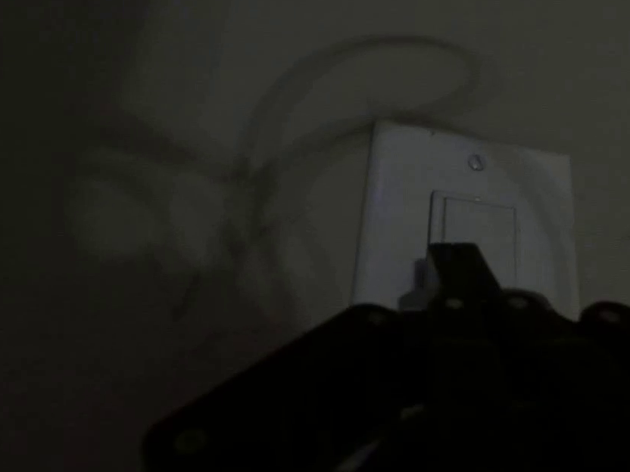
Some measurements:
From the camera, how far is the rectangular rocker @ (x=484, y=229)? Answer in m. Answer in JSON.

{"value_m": 0.203}

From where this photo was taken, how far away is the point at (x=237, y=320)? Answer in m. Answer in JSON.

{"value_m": 0.184}

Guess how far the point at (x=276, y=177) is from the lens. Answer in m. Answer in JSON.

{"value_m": 0.204}

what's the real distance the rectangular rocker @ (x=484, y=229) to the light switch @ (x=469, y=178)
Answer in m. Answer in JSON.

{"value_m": 0.022}

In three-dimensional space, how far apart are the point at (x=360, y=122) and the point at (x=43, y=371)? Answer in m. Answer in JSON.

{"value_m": 0.138}

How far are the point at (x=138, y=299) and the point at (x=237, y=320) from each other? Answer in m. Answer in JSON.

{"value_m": 0.032}

